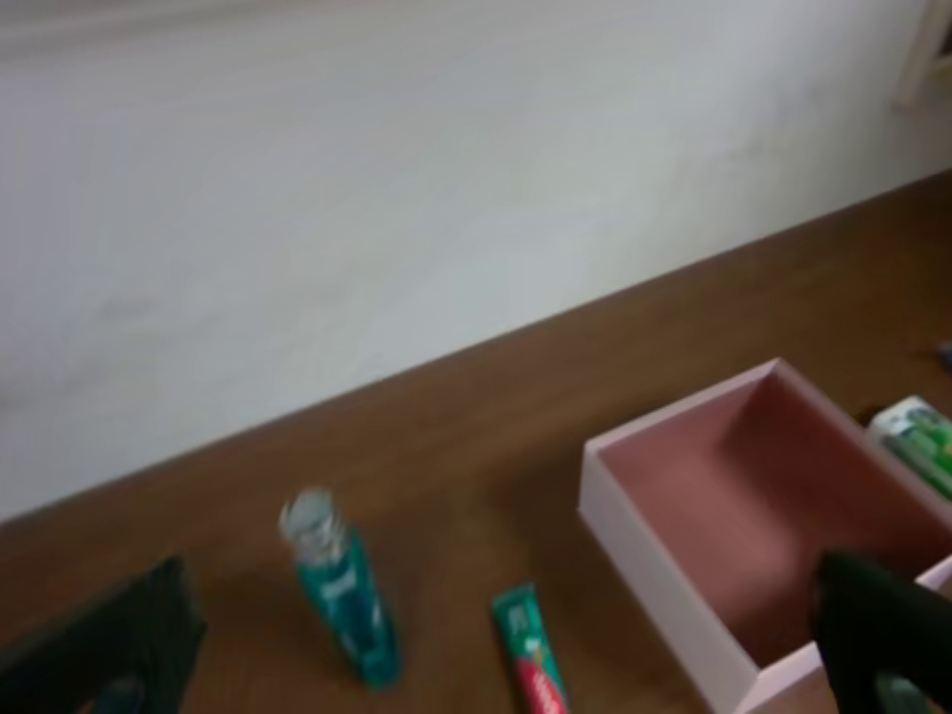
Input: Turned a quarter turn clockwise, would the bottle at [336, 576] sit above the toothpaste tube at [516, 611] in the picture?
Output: yes
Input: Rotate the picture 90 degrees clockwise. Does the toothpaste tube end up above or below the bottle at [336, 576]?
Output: below
